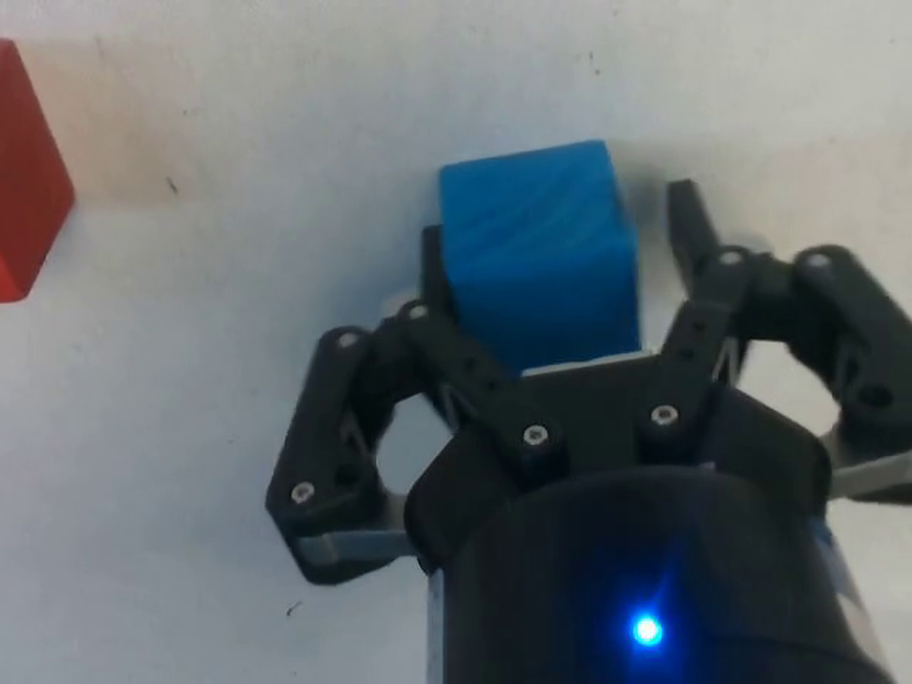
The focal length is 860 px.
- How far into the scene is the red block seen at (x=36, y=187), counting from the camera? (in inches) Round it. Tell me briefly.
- Roughly 9 in from the viewpoint.
